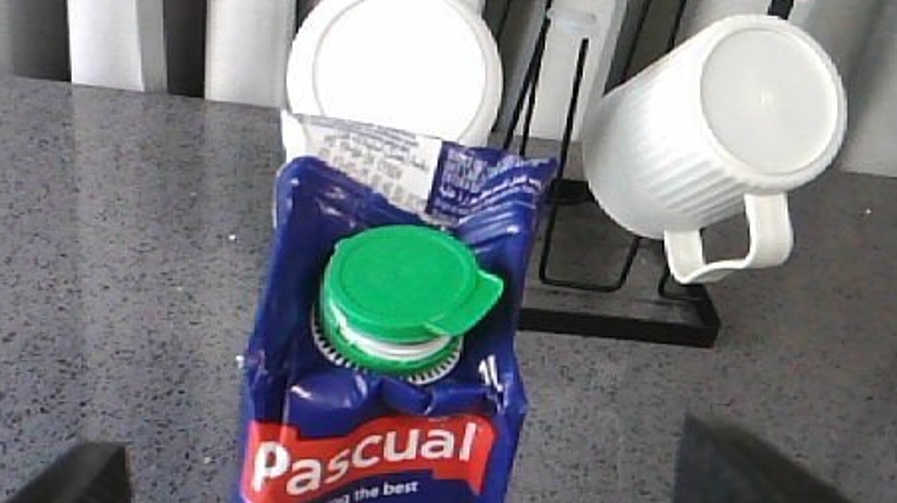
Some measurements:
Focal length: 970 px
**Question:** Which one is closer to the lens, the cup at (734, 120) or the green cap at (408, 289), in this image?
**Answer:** The green cap

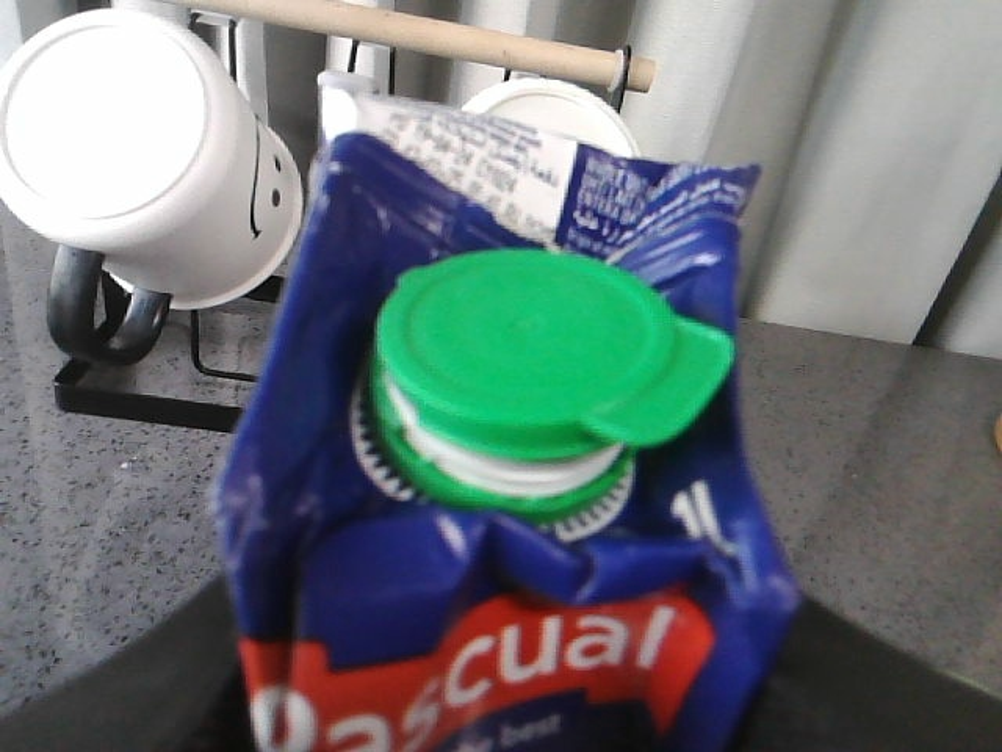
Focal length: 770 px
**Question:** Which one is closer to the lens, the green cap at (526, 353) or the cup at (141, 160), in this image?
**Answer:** The green cap

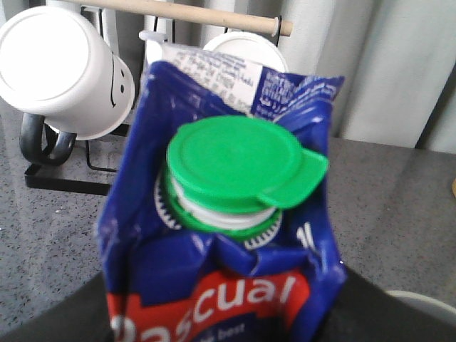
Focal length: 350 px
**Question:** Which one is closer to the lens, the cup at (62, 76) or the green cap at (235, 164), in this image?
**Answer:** The green cap

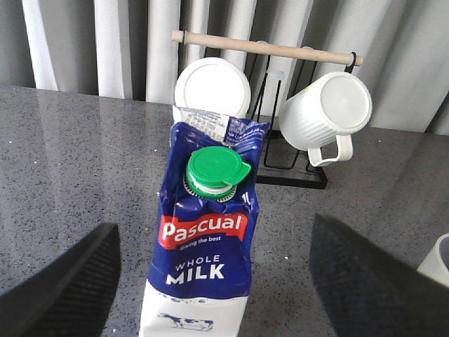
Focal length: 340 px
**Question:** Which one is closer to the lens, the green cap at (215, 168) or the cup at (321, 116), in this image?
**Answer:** The green cap

